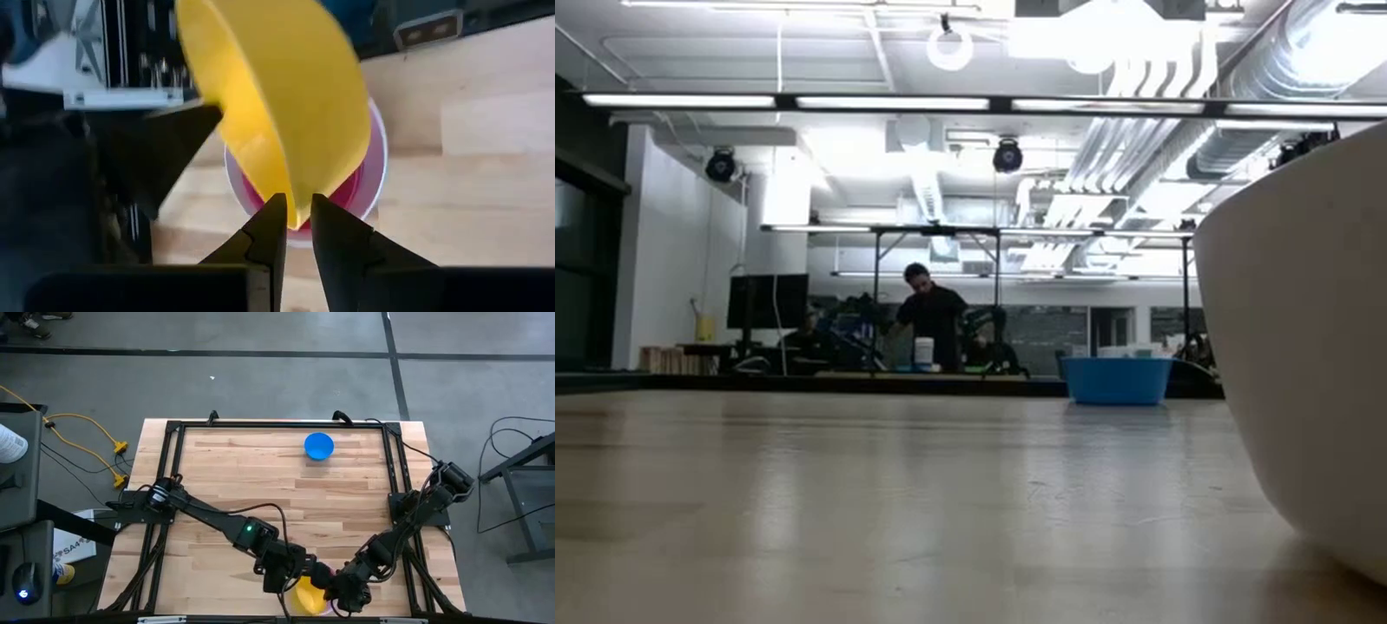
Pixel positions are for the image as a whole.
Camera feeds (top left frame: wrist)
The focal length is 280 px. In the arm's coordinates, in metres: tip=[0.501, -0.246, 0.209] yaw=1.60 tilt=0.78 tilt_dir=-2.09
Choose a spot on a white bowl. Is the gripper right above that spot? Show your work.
White bowl: pixel (378, 165)
Going straight down, the gripper lands at: (305, 207)
Gap right in the picture ≈ -0.017 m, ignoring height (the point only appears right of the landing spot because of the viewpoint)
Gap up in the picture ≈ 0.016 m
Picture right, in the arm's axes = (cos(yaw), sin(yaw)) = (cos(1.60), sin(1.60)) = (-0.029, 1.000)
Picture up, in the arm's axes = (-sin(yaw), cos(yaw)) = (-1.000, -0.029)
Move = gap right × picture right + gap up × picture up = -0.017 × (-0.029, 1.000) + 0.016 × (-1.000, -0.029) = (-0.016, -0.017) m
Target = tip + move = (0.501, -0.246) + (-0.016, -0.017) = (0.485, -0.263) m
Distance to move = √((-0.016)² + (-0.017)²) = 0.023 m
Lined up (within 0.02 m)? 0.023 ≥ 0.02, so no
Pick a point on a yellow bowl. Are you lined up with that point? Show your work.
Yellow bowl: pixel (278, 95)
Going straight down, the gripper lands at: (305, 207)
Gap right in the picture ≈ 0.005 m, ignoring height (the point only appears left of the landing spot because of the viewpoint)
Gap up in the picture ≈ 0.039 m
Picture right, in the arm's axes = (cos(yaw), sin(yaw)) = (cos(1.60), sin(1.60)) = (-0.029, 1.000)
Picture up, in the arm's axes = (-sin(yaw), cos(yaw)) = (-1.000, -0.029)
Move = gap right × picture right + gap up × picture up = 0.005 × (-0.029, 1.000) + 0.039 × (-1.000, -0.029) = (-0.039, 0.004) m
Target = tip + move = (0.501, -0.246) + (-0.039, 0.004) = (0.462, -0.242) m
Distance to move = √((-0.039)² + 0.004²) = 0.039 m
Lined up (within 0.02 m)? 0.039 ≥ 0.02, so no
